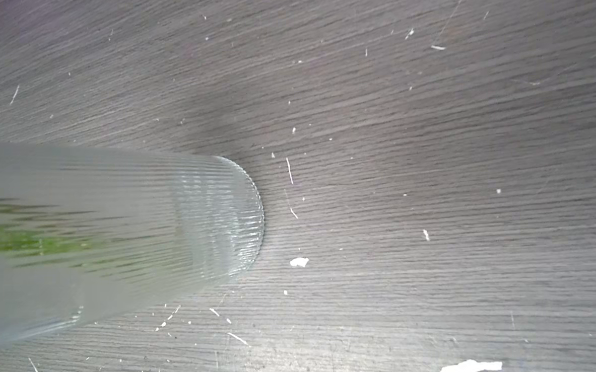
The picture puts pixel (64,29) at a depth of 331 millimetres.
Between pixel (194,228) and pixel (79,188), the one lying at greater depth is pixel (194,228).
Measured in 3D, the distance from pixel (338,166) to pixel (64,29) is 294 millimetres.
